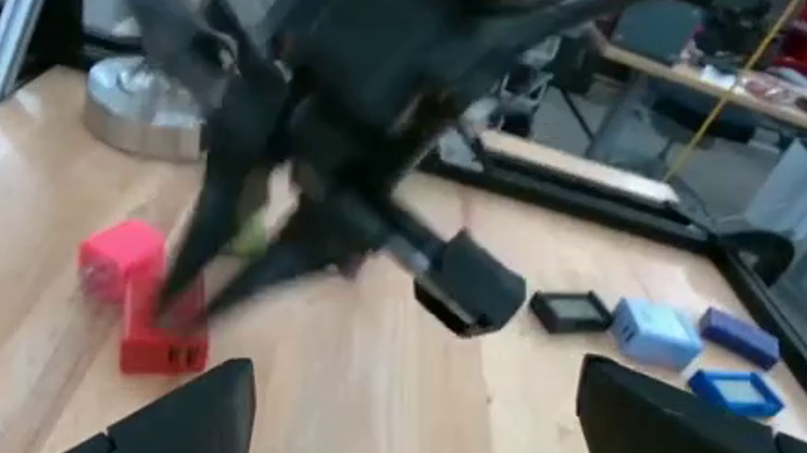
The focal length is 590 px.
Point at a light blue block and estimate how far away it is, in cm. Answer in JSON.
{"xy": [657, 338], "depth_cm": 43.9}
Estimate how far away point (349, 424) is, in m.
0.328
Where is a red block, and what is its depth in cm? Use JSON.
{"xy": [123, 250], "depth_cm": 33.4}
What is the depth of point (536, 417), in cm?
37.3
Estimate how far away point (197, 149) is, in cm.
48.5
